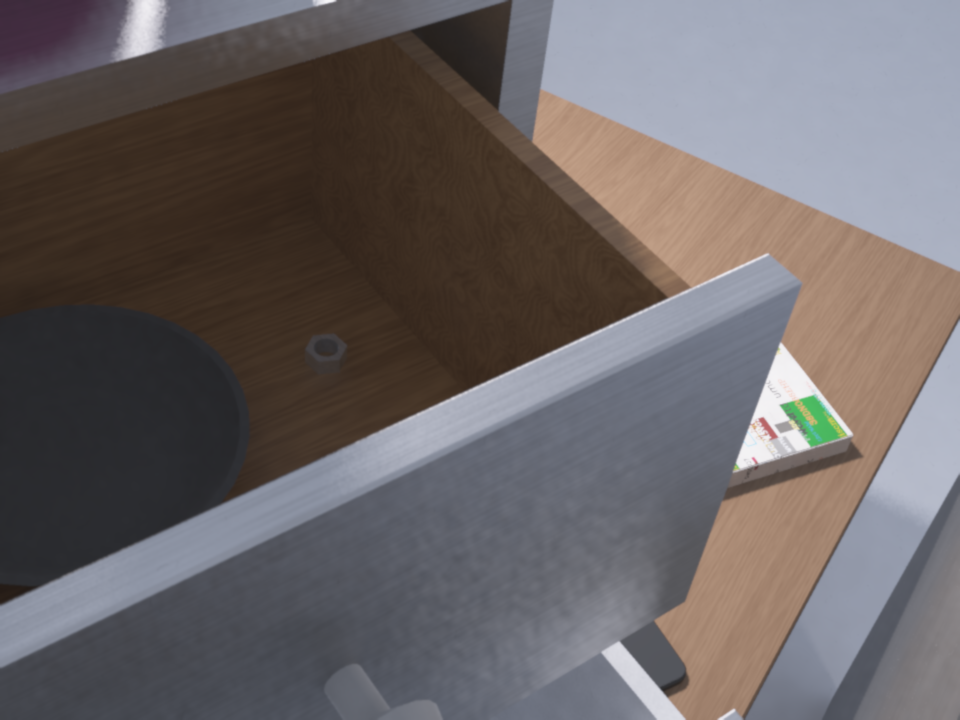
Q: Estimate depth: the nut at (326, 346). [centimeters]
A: 47.1 cm
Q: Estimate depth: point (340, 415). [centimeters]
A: 45.4 cm
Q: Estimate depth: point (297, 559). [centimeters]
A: 26.3 cm
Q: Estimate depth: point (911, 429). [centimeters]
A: 219.1 cm
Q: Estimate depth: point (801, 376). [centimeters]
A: 115.4 cm
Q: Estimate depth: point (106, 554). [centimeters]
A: 39.9 cm
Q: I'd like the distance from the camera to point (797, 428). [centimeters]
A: 111.2 cm
